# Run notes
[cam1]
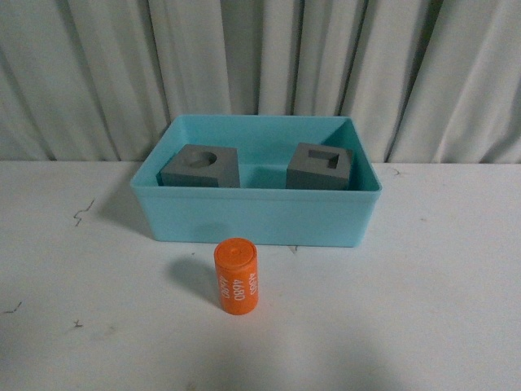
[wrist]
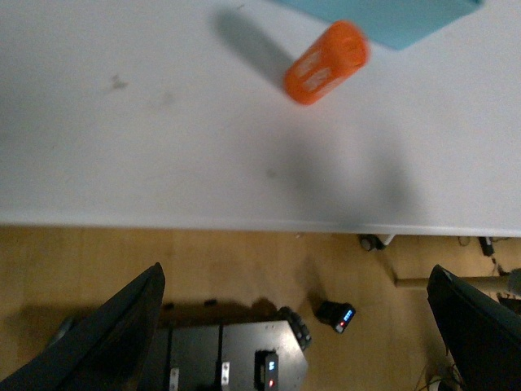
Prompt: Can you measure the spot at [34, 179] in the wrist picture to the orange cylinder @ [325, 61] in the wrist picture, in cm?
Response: 24.6 cm

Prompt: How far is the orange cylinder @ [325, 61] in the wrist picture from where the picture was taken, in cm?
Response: 27.7 cm

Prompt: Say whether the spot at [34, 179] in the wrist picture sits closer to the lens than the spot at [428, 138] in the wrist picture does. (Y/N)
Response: Y

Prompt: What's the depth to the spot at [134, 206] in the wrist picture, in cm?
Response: 25.6 cm

